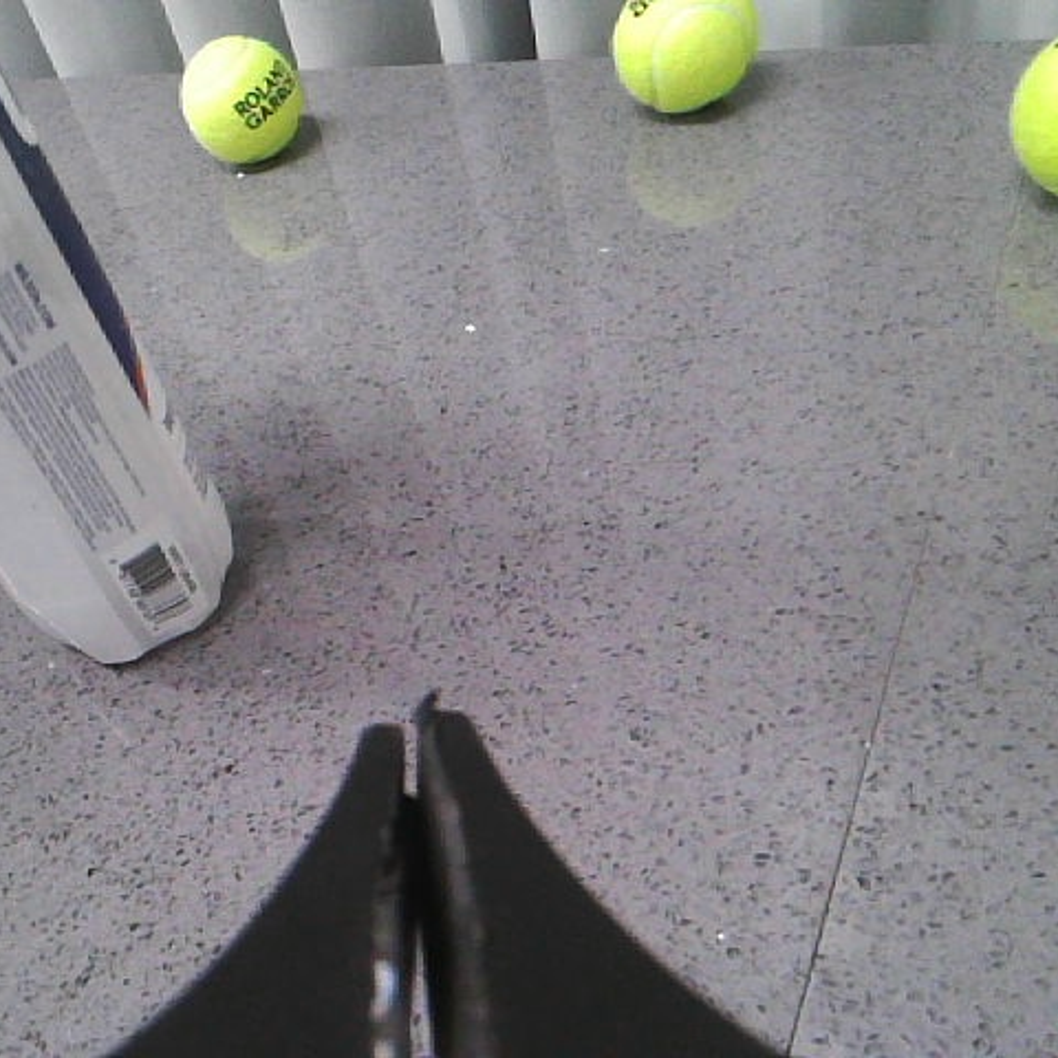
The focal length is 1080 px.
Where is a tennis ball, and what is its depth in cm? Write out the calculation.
Pixel: (241, 93)
Edge pixels: (203, 47), (279, 149)
Size in the image = sqrt((279 - 203)^2 + (149 - 47)^2) = 127 px
Real size ≈ 6.7 cm
Distance from the camera = focal length * real size / size in the image = 1080 * 6.7 / 127 = 57.0 cm
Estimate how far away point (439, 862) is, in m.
0.09
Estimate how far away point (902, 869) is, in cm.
23.8
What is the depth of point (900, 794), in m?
0.25
